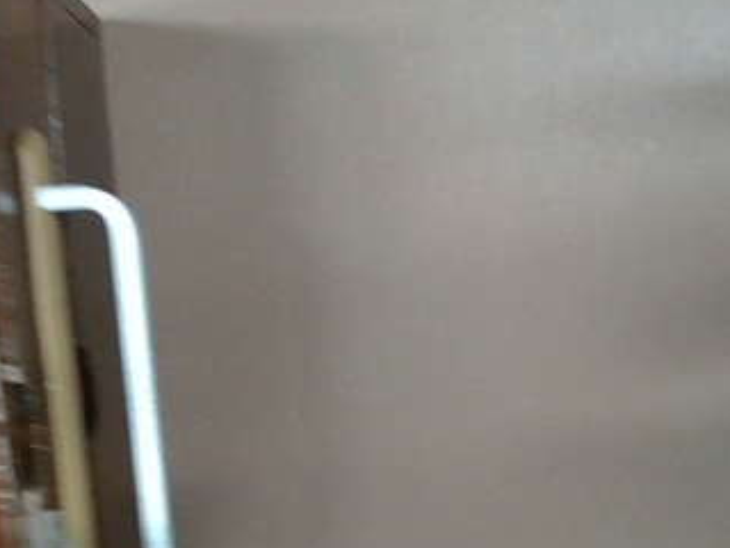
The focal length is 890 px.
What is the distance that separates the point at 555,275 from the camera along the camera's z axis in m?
0.485

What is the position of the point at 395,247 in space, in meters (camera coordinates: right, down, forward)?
(0.017, -0.014, 0.479)

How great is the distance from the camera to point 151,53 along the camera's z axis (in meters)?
0.465

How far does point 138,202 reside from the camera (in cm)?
46.9

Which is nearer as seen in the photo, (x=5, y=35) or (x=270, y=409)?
(x=5, y=35)

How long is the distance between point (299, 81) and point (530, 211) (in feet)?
0.464

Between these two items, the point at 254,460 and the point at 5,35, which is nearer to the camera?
the point at 5,35

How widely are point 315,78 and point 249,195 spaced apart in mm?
70

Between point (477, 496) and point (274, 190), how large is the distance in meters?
0.203

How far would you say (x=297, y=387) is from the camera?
1.577ft

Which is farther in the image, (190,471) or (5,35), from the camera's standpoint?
(190,471)

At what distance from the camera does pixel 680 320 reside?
0.490 m

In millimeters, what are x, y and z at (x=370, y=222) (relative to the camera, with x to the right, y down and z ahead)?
(3, -27, 477)

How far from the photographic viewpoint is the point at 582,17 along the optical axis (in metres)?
0.476

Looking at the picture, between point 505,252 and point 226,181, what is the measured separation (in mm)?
154

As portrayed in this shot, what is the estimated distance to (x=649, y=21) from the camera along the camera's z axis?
1.568ft

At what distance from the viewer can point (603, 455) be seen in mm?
493

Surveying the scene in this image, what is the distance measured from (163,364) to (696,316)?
296mm

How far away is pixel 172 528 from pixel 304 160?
21.3 centimetres

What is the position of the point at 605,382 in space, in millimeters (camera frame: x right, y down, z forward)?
(135, 61, 490)

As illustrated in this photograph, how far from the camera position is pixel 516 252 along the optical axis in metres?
0.483
